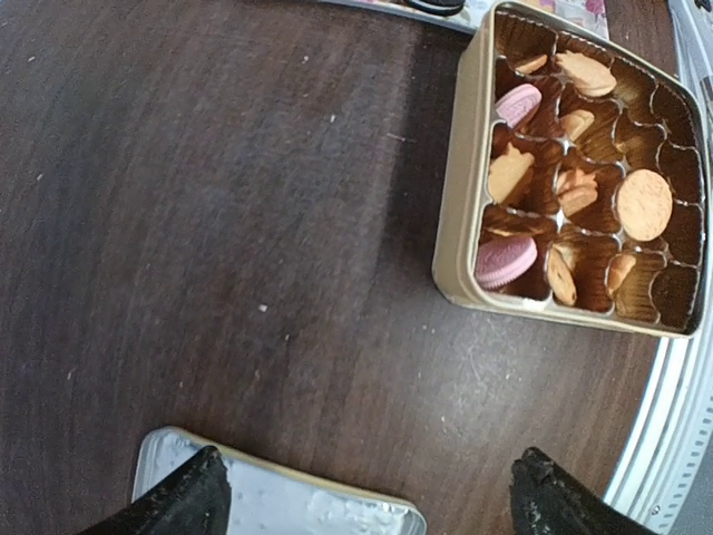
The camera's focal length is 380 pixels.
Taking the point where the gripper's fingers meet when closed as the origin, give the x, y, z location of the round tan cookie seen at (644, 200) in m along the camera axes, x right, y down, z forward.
(0.162, -0.099, 0.082)

